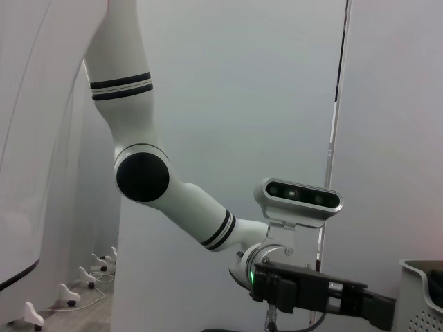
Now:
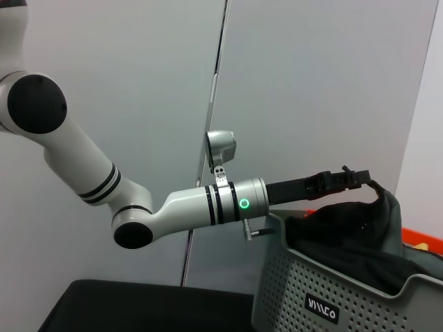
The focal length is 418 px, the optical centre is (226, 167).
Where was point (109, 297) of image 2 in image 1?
out of view
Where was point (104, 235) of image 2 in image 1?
[231, 284]
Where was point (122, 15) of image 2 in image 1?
[241, 74]
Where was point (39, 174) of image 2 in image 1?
[171, 226]
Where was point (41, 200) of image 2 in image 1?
[173, 250]
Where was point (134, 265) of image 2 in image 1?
[260, 316]
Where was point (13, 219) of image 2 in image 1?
[149, 268]
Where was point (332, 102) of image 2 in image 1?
out of view
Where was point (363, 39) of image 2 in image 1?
out of view
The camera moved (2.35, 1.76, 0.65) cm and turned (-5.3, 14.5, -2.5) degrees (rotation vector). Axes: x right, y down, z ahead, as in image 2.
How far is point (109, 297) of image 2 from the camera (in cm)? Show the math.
In image 1: out of view, so can't triangulate
Depth ~ 71.1 cm
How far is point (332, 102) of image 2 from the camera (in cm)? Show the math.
In image 1: out of view, so can't triangulate
Depth ~ 79.4 cm
